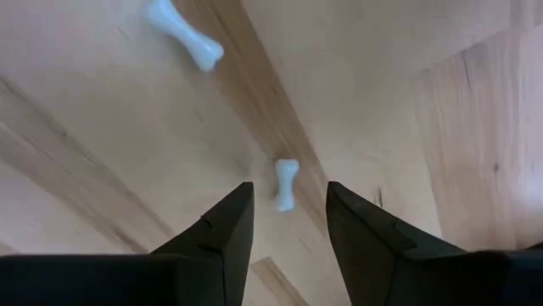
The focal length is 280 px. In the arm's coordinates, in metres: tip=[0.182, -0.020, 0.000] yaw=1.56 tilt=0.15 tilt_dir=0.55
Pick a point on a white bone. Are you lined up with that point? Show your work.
White bone: at (287, 166)
Spot straight below the gripper: (291, 182)
Offset right in the picture: about -0.002 m
Offset up in the picture: about 0.008 m
Picture right, in the arm's axes = (cos(yaw), sin(yaw)) = (cos(1.56), sin(1.56)) = (0.011, 1.000)
Picture up, in the arm's axes = (-sin(yaw), cos(yaw)) = (-1.000, 0.011)
Move = offset right * picture right + offset up * picture up = -0.002 * (0.011, 1.000) + 0.008 * (-1.000, 0.011) = (-0.008, -0.002) m
Target = tip + move = (0.182, -0.020) + (-0.008, -0.002) = (0.174, -0.022) m
Length of the move = sqrt((-0.008)^2 + (-0.002)^2) = 0.008 m
Lined up (within 0.02 m)? 0.008 < 0.02, so yes
